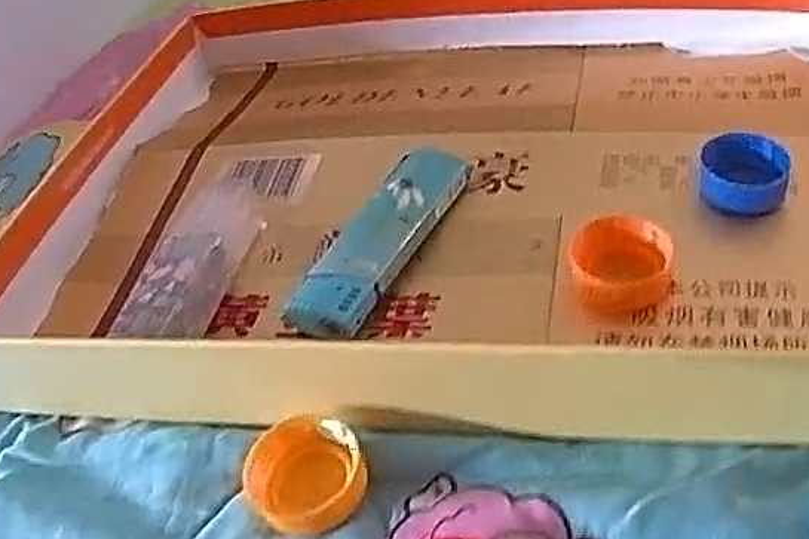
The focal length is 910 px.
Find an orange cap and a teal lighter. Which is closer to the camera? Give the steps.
Orange cap: at (302, 478), depth ≈ 22.8 cm
Teal lighter: at (394, 223), depth ≈ 28.2 cm
Comparison: 22.8 < 28.2
Closer to the camera: orange cap
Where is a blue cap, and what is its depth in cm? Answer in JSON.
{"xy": [747, 177], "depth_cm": 29.3}
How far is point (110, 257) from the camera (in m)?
0.31
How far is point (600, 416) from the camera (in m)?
0.22
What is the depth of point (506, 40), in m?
0.39
